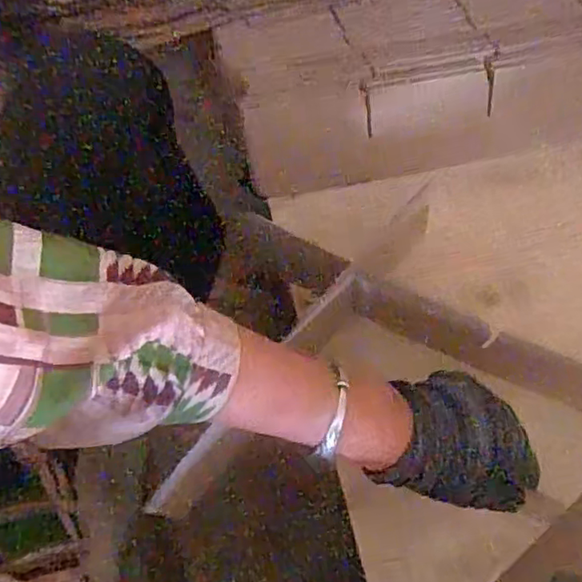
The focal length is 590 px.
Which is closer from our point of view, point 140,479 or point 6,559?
point 6,559

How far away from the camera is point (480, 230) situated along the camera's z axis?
0.617m

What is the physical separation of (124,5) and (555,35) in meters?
0.439

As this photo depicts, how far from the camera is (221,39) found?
1.990 feet

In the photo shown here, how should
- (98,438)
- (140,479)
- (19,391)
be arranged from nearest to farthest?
(19,391)
(98,438)
(140,479)

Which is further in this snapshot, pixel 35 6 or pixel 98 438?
pixel 35 6

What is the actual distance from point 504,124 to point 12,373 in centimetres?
53.6

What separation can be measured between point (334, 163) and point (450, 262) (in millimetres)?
162

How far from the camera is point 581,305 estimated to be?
0.604 m

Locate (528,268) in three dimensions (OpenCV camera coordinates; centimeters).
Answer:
(25.3, -2.4, 61.4)

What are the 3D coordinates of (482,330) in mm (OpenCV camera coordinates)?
(170, 35, 515)

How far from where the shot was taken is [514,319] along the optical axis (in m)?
0.597

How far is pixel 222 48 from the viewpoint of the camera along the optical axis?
0.606 metres

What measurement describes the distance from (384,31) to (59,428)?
0.487m

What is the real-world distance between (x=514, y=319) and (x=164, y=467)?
0.370 m

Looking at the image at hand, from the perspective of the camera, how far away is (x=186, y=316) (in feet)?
1.143

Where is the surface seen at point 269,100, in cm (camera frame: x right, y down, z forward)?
(-2.1, -19.5, 61.0)

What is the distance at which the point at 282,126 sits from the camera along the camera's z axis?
0.620 meters

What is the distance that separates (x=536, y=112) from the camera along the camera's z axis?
624 millimetres

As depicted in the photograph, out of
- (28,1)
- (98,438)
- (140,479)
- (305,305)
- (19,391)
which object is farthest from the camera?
(28,1)

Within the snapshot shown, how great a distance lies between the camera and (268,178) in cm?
64.1

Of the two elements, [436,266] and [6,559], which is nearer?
[6,559]

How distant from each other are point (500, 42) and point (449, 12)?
0.062 m
